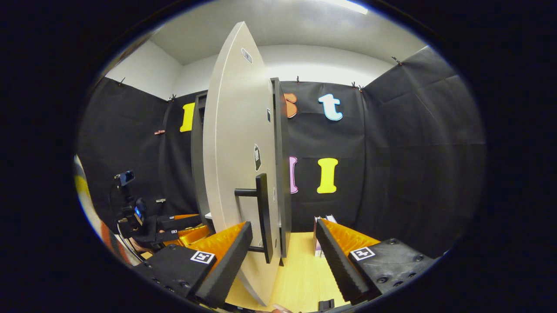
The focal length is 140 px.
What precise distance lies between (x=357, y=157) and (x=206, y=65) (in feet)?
6.129

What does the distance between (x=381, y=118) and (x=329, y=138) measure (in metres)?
0.475

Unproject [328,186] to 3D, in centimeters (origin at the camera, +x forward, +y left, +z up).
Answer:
(104.9, -39.1, -24.1)

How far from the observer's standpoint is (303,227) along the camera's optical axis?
1.075 m

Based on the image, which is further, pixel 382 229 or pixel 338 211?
pixel 338 211

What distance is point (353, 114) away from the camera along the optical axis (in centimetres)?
100.0

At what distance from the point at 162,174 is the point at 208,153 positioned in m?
1.358

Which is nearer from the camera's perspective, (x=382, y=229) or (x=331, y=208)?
(x=382, y=229)

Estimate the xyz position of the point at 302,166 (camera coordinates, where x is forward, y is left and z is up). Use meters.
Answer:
(1.074, -0.178, -0.059)

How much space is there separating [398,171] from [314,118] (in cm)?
78.0

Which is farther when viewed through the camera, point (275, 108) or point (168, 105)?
point (168, 105)

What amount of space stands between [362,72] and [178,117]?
1938 mm

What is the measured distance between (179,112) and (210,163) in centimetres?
137.2

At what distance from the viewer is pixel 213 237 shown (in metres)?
0.098

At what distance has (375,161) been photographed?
2.964 ft

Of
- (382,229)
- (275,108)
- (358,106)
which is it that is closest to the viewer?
(275,108)

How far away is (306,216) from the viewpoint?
1074 millimetres

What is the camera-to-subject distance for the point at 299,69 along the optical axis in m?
1.093

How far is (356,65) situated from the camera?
3.353ft

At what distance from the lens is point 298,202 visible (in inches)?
42.59

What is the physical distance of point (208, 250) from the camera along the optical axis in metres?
0.075

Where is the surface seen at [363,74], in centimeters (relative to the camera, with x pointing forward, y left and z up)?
(100.8, -87.8, 102.7)

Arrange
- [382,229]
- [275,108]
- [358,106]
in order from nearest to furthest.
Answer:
[275,108], [382,229], [358,106]
